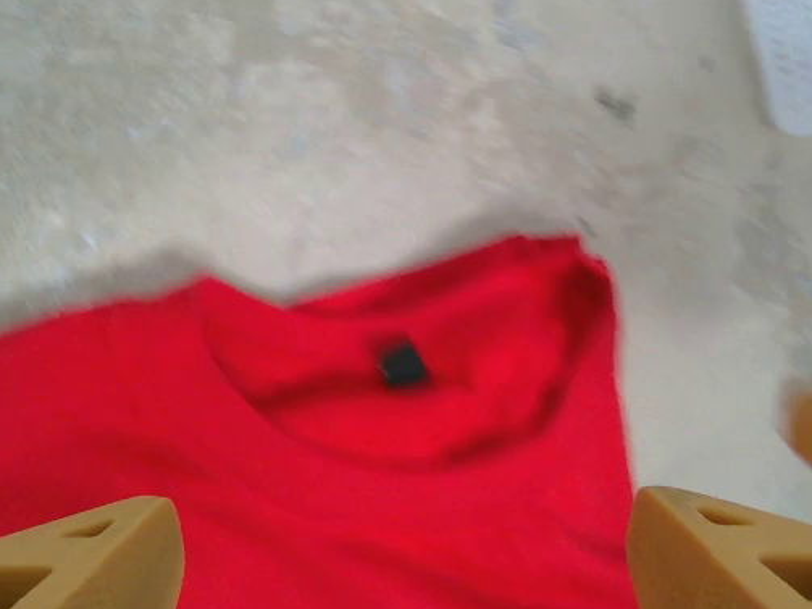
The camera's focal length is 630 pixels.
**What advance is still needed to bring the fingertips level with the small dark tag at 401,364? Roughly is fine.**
Approximately 5 inches.

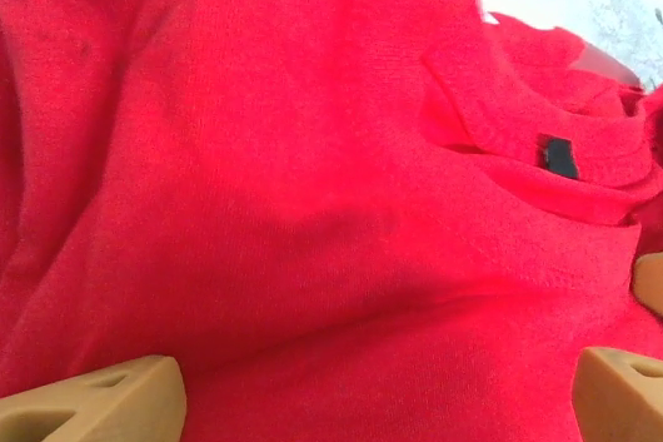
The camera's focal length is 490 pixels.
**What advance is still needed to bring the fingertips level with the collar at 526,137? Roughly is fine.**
Approximately 3 inches.

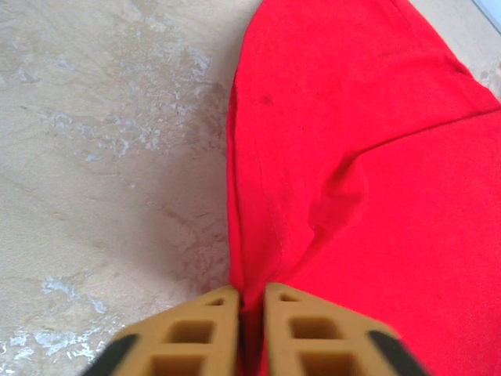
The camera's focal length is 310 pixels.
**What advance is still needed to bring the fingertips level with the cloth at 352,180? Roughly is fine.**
Approximately 7 inches.

